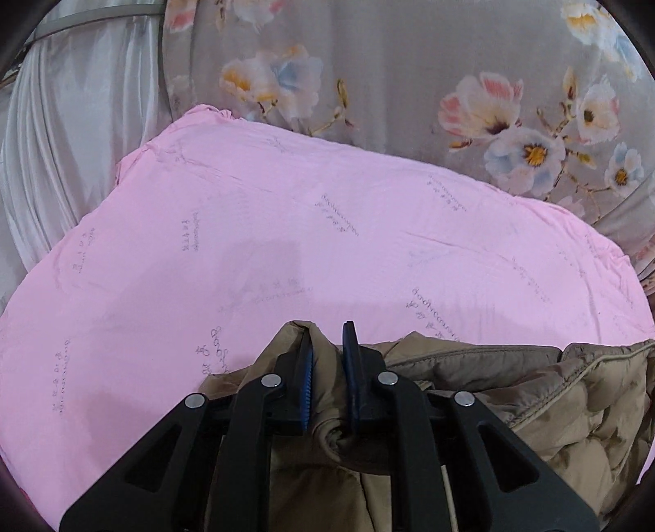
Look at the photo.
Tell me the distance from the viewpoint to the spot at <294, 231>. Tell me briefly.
34.3 cm, roughly.
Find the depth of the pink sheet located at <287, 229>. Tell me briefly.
Maybe 34.4 cm.
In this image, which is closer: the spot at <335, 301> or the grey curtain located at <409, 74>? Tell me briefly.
It's the spot at <335, 301>.
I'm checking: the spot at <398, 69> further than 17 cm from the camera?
Yes
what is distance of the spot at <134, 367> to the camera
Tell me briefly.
16.8 cm.
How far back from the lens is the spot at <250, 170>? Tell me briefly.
41.0 cm from the camera.
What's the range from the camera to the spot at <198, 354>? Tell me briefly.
Close to 19.5 cm.
